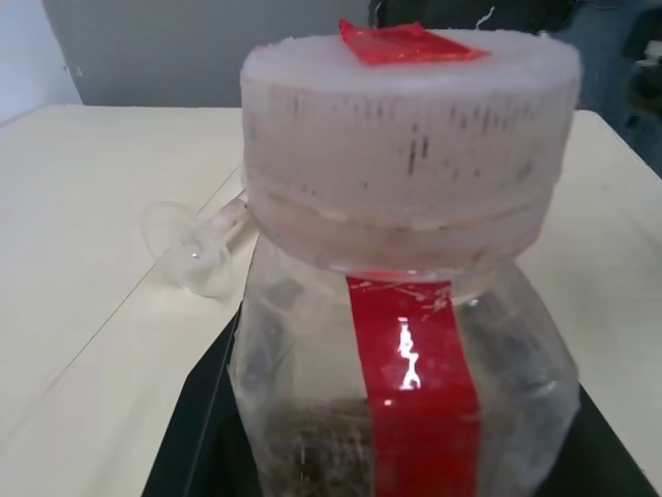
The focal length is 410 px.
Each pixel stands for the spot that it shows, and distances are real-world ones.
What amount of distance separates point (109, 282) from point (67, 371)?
7.6cm

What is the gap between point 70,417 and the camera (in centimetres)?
20.3

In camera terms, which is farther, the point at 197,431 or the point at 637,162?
the point at 637,162

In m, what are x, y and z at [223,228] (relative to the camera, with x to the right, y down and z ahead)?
(-0.078, -0.016, 0.294)

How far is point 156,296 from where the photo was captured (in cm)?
27.1

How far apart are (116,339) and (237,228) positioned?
0.12 meters

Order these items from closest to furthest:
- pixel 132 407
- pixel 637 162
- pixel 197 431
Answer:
1. pixel 197 431
2. pixel 132 407
3. pixel 637 162

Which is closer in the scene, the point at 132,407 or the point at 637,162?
the point at 132,407

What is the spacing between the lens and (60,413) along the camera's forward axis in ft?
0.67

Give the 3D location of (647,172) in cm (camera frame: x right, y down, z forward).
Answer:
(29.2, -7.3, 37.4)

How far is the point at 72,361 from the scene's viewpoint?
0.23 m

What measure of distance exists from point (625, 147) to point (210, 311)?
43.8cm

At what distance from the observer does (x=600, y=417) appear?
0.07 meters

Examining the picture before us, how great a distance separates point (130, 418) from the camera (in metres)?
0.20

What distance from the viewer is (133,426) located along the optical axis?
0.644 feet

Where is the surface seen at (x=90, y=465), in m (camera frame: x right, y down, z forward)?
(-0.109, 0.097, 0.182)

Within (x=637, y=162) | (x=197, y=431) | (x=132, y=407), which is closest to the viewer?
(x=197, y=431)

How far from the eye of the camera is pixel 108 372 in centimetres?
22.5

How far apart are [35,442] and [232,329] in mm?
188

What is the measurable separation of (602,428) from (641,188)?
1.230 ft

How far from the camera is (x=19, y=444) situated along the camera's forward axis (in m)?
0.19

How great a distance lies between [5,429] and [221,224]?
16.4cm
